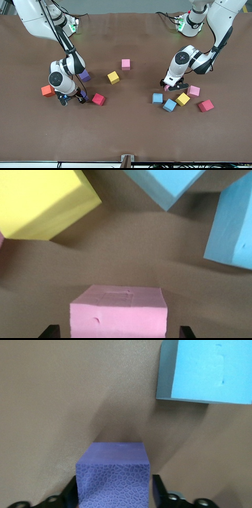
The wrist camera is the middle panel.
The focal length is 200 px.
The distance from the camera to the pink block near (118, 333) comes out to 0.130 m.
